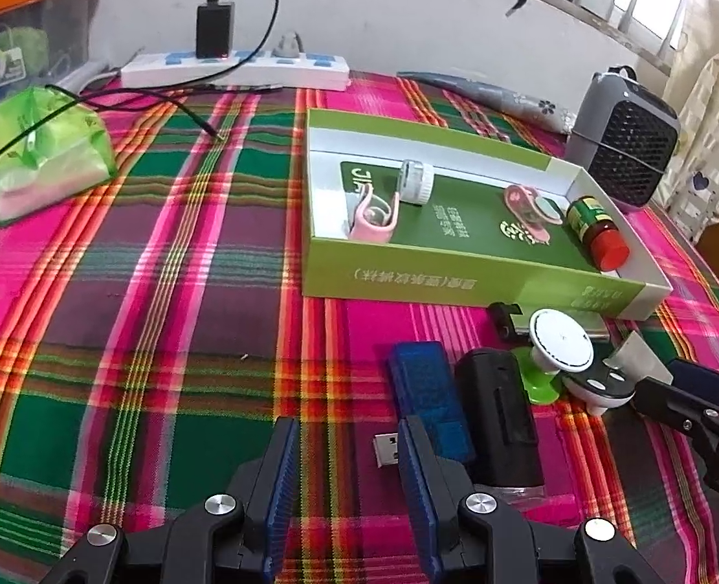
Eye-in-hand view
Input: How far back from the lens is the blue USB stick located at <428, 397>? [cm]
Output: 14.2 cm
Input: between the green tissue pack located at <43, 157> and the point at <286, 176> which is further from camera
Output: the point at <286, 176>
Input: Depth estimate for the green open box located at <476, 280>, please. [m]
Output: 0.183 m
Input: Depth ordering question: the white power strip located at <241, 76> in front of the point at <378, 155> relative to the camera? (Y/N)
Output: N
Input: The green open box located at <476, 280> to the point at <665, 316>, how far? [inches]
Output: 7.6 in
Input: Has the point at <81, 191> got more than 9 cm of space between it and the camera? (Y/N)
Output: Y
